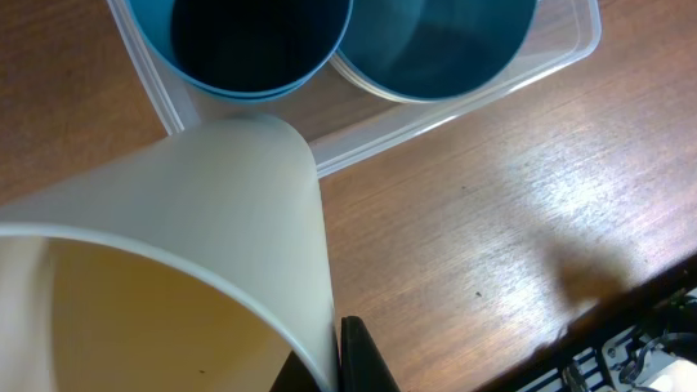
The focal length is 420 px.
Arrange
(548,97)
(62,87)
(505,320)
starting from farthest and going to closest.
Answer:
(505,320) → (548,97) → (62,87)

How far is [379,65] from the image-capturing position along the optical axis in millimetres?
353

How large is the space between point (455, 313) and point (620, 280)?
0.20 meters

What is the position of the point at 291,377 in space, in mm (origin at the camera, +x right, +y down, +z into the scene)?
(-9, 29, 66)

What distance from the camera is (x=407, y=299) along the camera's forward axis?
1.392 feet

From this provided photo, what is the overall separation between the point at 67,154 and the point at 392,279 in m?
0.31

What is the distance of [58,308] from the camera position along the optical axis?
0.372 ft

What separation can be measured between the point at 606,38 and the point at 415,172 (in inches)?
9.65

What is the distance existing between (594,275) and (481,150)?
0.660 ft

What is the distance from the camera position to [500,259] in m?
0.44

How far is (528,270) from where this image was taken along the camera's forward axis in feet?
1.48

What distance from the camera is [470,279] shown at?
43.6 cm

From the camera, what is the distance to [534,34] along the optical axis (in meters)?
0.36

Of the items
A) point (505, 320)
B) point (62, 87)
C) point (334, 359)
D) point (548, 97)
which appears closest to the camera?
point (334, 359)

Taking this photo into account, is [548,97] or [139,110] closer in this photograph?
[139,110]

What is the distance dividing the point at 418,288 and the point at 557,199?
176 millimetres

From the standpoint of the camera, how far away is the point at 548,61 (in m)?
0.33

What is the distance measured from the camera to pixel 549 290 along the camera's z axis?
459mm

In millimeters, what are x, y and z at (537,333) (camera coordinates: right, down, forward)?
(208, 151, 464)

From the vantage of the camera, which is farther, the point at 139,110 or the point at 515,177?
the point at 515,177

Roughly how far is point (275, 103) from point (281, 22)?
0.07 metres

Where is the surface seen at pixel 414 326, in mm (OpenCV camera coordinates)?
(67, 133, 430)

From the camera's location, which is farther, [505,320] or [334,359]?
[505,320]
